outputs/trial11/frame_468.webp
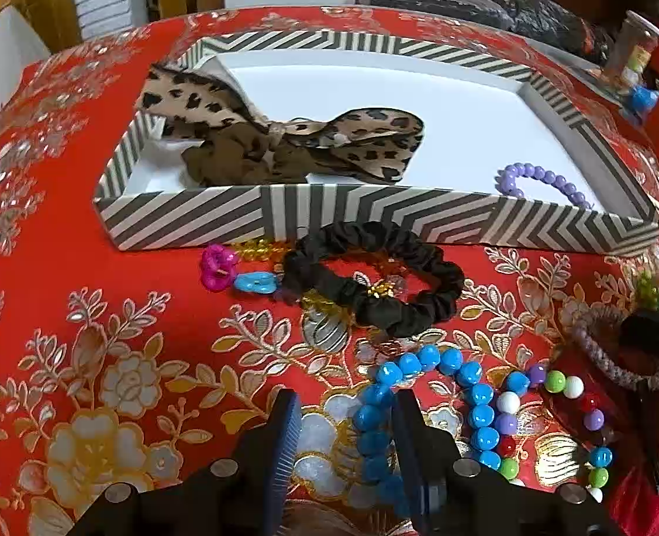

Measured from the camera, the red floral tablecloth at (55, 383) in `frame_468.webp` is one hundred twenty millimetres away.
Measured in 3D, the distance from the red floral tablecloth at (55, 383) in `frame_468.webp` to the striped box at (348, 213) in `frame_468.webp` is one hundred fifty-two millimetres.
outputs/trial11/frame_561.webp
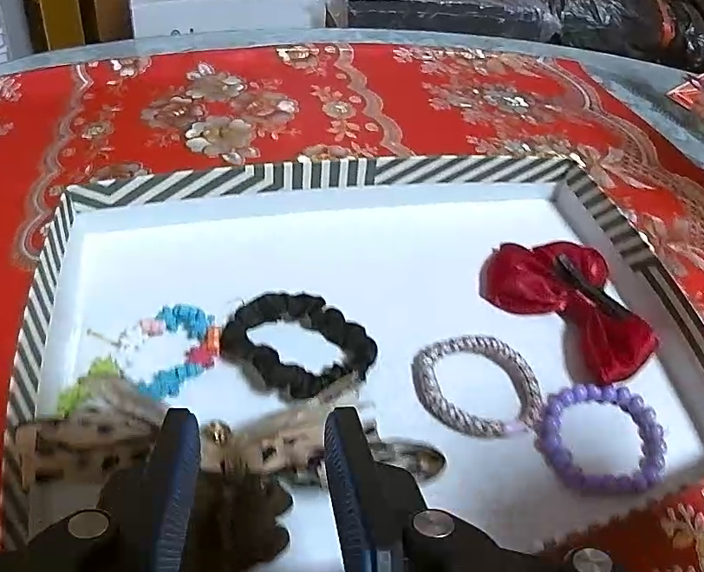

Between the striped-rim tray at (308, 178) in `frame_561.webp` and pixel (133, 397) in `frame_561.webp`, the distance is one hundred eighty-one millimetres.
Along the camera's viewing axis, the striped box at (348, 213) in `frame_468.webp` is one hundred fifty-one millimetres out.
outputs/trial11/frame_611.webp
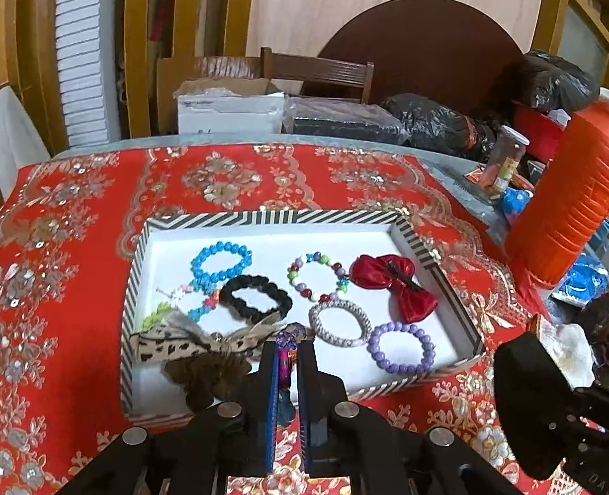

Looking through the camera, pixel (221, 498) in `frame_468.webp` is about sixty-four millimetres away.
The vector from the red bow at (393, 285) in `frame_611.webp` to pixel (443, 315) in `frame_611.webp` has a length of seventy millimetres.
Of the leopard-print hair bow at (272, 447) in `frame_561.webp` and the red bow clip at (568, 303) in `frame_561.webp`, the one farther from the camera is the red bow clip.
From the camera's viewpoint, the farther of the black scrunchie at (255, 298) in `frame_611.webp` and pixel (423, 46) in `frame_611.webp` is pixel (423, 46) in `frame_611.webp`.
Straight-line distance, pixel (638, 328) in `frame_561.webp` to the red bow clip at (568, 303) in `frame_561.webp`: forty-four millimetres.
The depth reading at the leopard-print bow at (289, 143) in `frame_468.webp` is one hundred seventy-four millimetres.
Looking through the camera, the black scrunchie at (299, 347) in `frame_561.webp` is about two hundred fifty-two millimetres away.
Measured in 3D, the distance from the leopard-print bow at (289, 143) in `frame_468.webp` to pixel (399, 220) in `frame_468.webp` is sixty-eight millimetres.
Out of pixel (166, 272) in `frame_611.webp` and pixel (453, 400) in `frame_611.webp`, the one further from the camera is pixel (166, 272) in `frame_611.webp`.
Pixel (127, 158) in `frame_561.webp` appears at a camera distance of three hundred fifty-seven millimetres.
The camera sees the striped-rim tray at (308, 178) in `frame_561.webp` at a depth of three hundred five millimetres.
